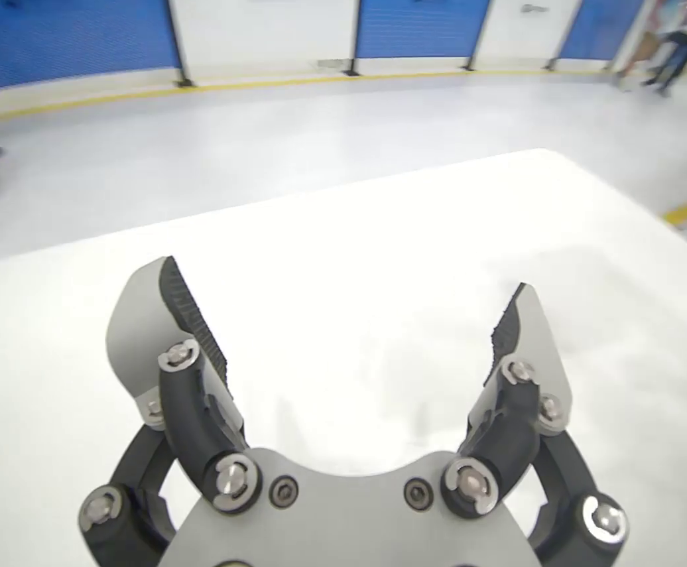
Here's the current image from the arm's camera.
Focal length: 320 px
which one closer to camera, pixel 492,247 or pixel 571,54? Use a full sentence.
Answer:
Of pixel 492,247 and pixel 571,54, the camera is closer to pixel 492,247.
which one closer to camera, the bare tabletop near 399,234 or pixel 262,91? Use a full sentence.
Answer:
Of the bare tabletop near 399,234 and pixel 262,91, the camera is closer to the bare tabletop near 399,234.
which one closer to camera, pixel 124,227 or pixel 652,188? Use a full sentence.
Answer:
Of pixel 124,227 and pixel 652,188, the camera is closer to pixel 124,227.
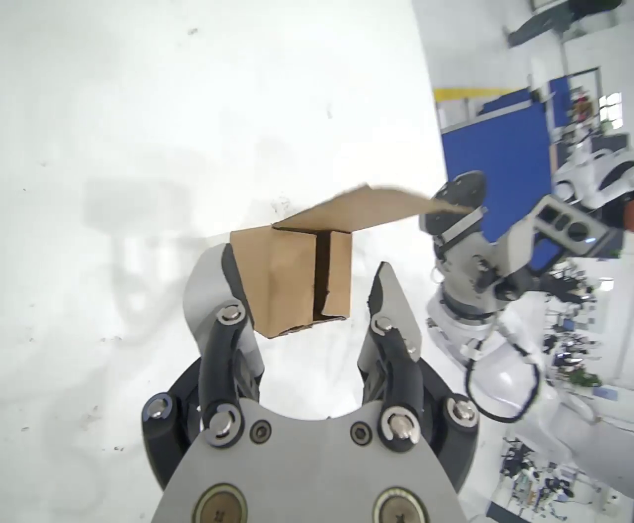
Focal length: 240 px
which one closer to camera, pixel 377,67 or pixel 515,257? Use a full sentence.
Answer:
Of pixel 377,67 and pixel 515,257, the camera is closer to pixel 515,257.
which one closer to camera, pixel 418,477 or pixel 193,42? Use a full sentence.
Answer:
Of pixel 418,477 and pixel 193,42, the camera is closer to pixel 418,477.
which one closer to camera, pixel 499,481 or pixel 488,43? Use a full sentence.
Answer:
Of pixel 499,481 and pixel 488,43, the camera is closer to pixel 488,43.
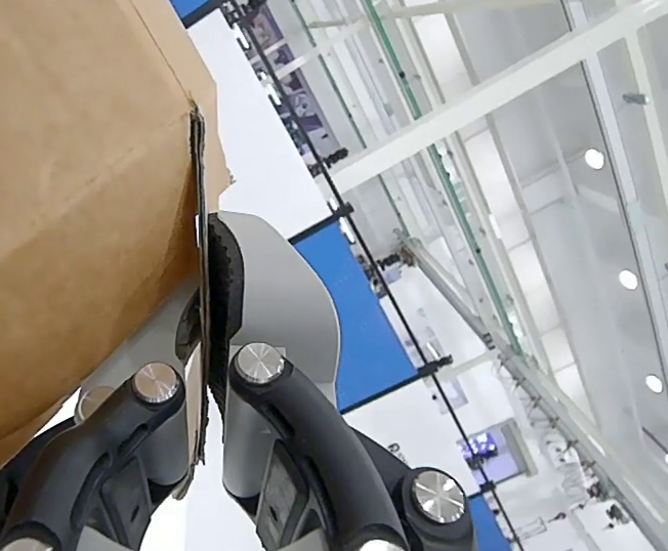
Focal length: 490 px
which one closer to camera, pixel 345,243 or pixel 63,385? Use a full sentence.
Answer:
Of pixel 345,243 and pixel 63,385, the camera is closer to pixel 63,385.
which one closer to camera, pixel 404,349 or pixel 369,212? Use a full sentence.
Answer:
Of pixel 404,349 and pixel 369,212, the camera is closer to pixel 404,349.
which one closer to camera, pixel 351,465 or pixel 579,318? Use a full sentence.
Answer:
Of pixel 351,465 and pixel 579,318, the camera is closer to pixel 351,465.
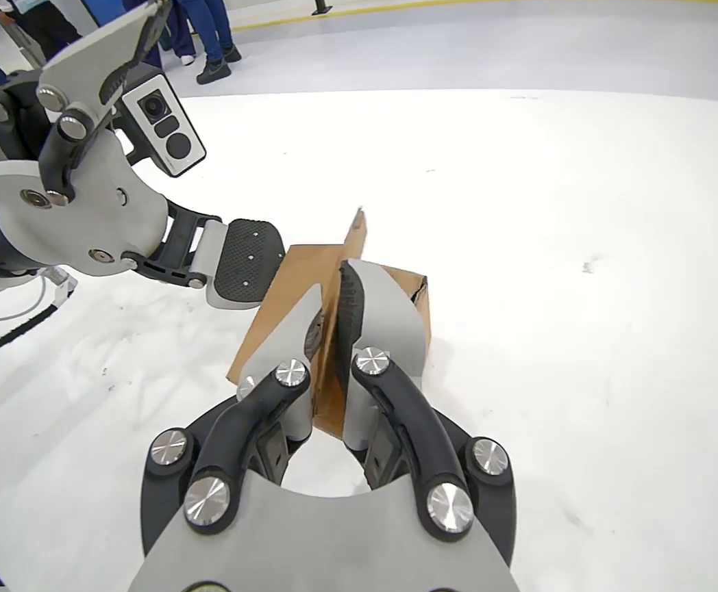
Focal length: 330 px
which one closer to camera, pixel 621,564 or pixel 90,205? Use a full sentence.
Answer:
Of pixel 621,564 and pixel 90,205, the camera is closer to pixel 90,205.
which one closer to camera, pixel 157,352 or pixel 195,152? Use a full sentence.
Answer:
Of pixel 157,352 and pixel 195,152, the camera is closer to pixel 195,152.
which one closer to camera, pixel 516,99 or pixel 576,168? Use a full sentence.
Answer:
Of pixel 516,99 and pixel 576,168, the camera is closer to pixel 576,168.
